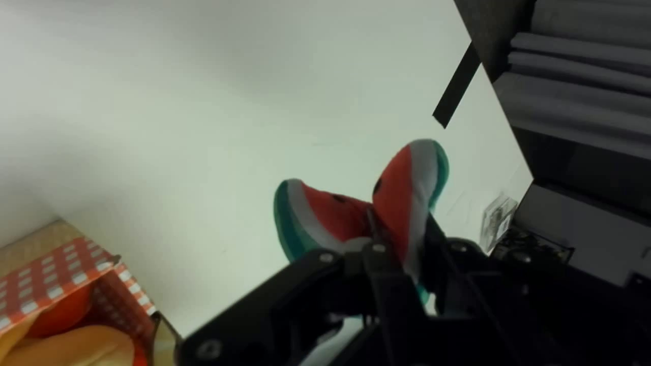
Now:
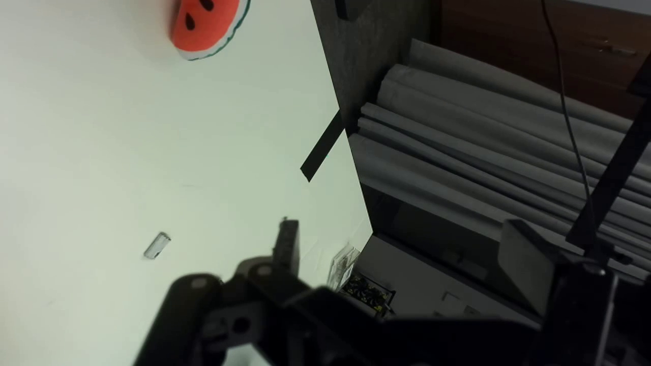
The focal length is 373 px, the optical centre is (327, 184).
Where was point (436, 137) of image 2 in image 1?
[619, 56]
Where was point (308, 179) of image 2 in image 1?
[443, 125]
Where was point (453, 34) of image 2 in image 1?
out of view
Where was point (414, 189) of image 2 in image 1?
[591, 126]
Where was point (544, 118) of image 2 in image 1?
out of view
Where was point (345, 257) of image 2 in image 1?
[499, 208]
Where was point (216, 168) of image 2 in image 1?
[342, 125]
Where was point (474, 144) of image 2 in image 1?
out of view
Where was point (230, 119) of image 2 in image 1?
[348, 73]
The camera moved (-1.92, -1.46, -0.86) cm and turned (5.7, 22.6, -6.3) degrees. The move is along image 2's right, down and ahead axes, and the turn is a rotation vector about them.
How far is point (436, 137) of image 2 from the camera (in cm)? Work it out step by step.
In image 1: (619, 56)
Lens distortion: small
Without the rotation = (619, 56) rotated by (-5.7, -22.6, 6.3) degrees = (434, 135)
Shift in x = 434 - 436 = -2 px, too small to triangulate
Depth by eye ≈ 276.4 cm
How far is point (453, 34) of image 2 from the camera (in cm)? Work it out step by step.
In image 1: out of view, so can't triangulate
Depth by eye ≈ 318.3 cm
